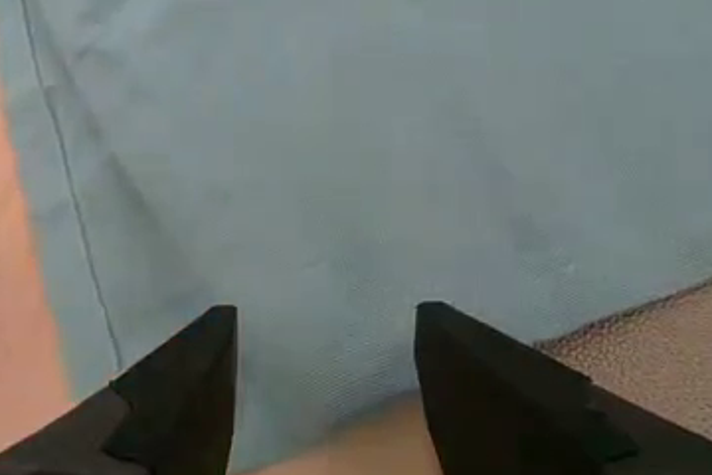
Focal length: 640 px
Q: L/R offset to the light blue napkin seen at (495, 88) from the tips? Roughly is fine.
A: Probably 5 cm to the right.
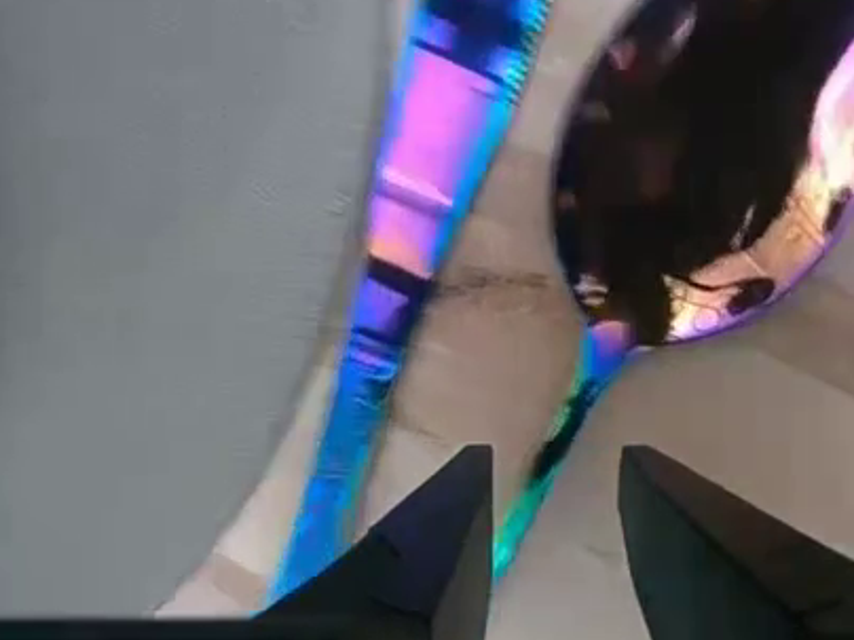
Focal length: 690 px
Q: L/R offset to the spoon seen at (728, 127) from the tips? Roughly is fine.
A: Probably 2 cm to the right.
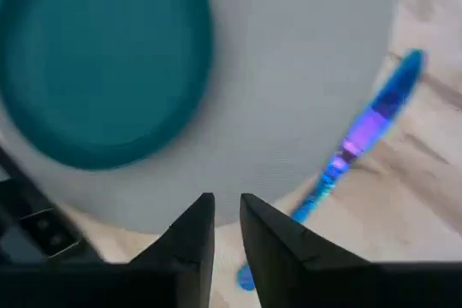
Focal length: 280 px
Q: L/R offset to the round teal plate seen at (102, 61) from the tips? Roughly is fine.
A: Probably 10 cm to the left.
